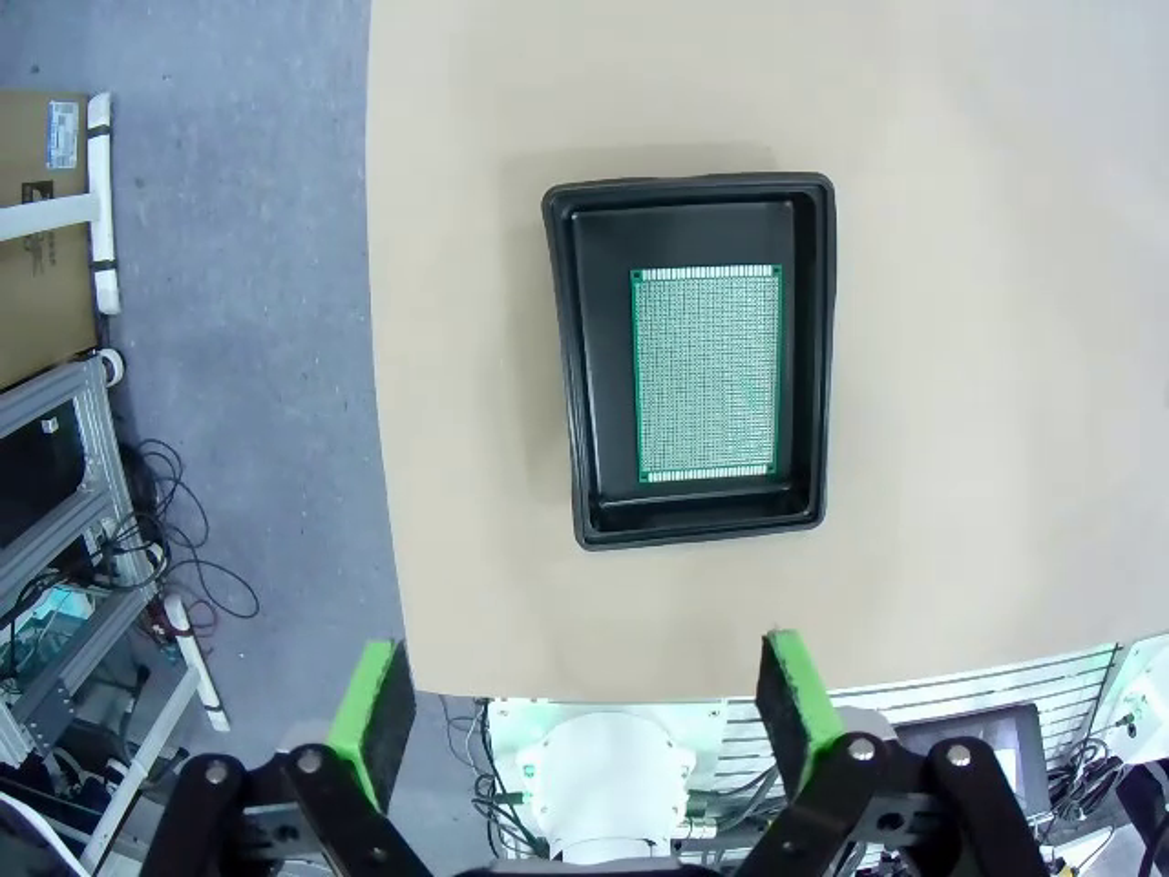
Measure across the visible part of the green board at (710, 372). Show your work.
Actual size ≈ 8.1 cm
Edge pixels: (634, 376), (780, 370)
Size in the image = √((780 - 634)² + (376 - 370)²) = 146 px
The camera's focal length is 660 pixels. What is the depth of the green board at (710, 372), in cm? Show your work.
Distance = focal length × actual size / size in the image = 660 × 8.1 / 146 = 36.6 cm
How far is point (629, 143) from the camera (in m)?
0.305
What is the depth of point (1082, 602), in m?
0.423
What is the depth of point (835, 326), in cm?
34.1
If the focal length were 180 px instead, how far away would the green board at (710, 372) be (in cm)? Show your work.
Distance = focal length × actual size / size in the image = 180 × 8.1 / 146 = 10.0 cm
